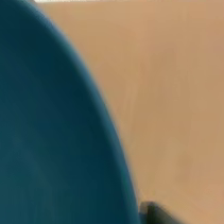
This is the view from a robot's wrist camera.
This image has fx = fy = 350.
Estimate how far the surface at (208,78) lies from the surface at (154,91) in the physical scene. Reply in plain English.
Answer: The estimated distance from the surface at (208,78) to the surface at (154,91) is 2.4 in.
Check: the surface at (110,25) nearer than 9 in to camera? Reply YES or NO.
Answer: NO
how far away is the surface at (179,135) from the surface at (162,22)
Reply in plain English.
Answer: The surface at (162,22) and the surface at (179,135) are 5.7 in apart.
Give an estimate of the distance between the surface at (215,11) and the surface at (110,25). Reply in plain English.
Answer: A string stretched from the surface at (215,11) to the surface at (110,25) would measure 5.0 in.
is the camera less than 8 in away from the surface at (162,22)
Reply YES or NO.
Answer: NO
Camera-to-surface at (215,11) range? Reply in plain English.
Answer: From where the picture was taken, the surface at (215,11) is about 17.6 in away.
